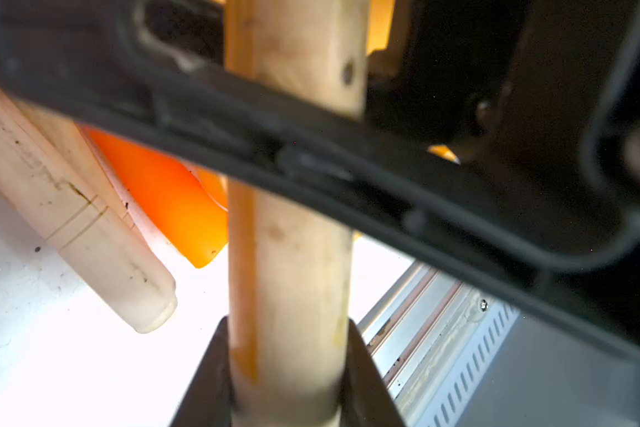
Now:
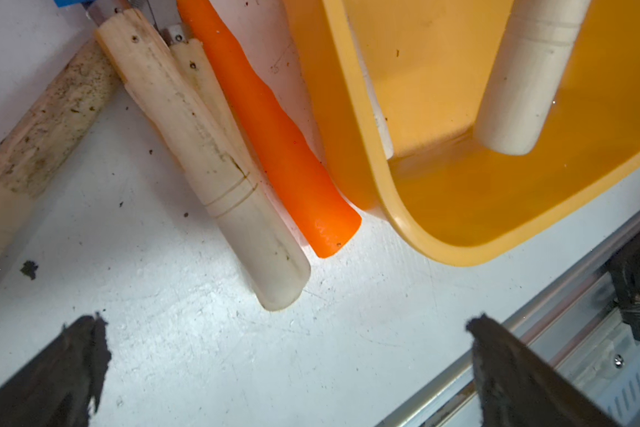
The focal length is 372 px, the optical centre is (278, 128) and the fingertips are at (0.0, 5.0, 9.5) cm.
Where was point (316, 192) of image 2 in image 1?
[186, 204]
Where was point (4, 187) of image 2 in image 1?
out of view
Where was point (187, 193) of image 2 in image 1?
[27, 228]
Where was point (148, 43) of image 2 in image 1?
out of view
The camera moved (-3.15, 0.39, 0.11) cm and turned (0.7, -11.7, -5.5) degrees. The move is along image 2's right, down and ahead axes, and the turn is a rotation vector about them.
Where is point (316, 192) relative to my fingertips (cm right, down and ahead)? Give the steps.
In image 1: (186, 204)
Lens distortion: small
Without the rotation = (186, 204) rotated by (-0.7, 11.7, 5.5) degrees = (257, 201)
Shift in x = 257 - 316 = -59 px
Pixels from centre = 257 - 278 = -21 px
Depth = (focal length * move right - pixels from centre * move ahead) / shift = (372 * (-3.15) - (-21) * 0.11) / (-59) = (-1171.8 - (-2.31)) / (-59) = -1169.49 / (-59) = 19.8 cm
Right of the camera: about 2.0 cm
Down from the camera: about 3.2 cm
From the fingertips = (right, down, depth) - fingertips = (2.0, 3.2, 19.8) - (0.0, 5.0, 9.5) = (2.0, -1.8, 10.3) cm
If I closed now, would that point be between the fingertips? no
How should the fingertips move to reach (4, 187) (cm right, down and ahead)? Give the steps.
In image 1: out of view, so can't triangulate
Depth: about 14.1 cm
Right of the camera = (x - centre x) * depth / focal length = (4 - 278) * 14.1 / 372 = -10.4 cm
Down from the camera = (y - centre y) * depth / focal length = (187 - 128) * 14.1 / 372 = 2.2 cm
From the fingertips = (right, down, depth) - fingertips = (-10.4, 2.2, 14.1) - (0.0, 5.0, 9.5) = (-10.4, -2.8, 4.6) cm
If I closed now, would that point be between the fingertips? no
